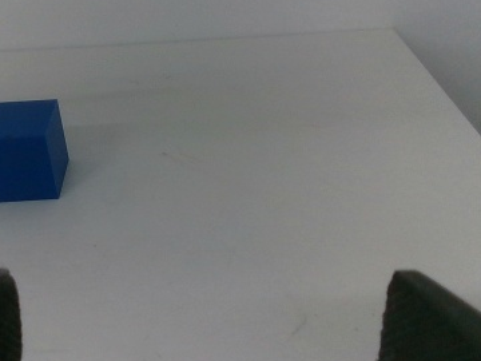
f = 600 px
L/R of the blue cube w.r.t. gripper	Left.
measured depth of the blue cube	38.3 centimeters.
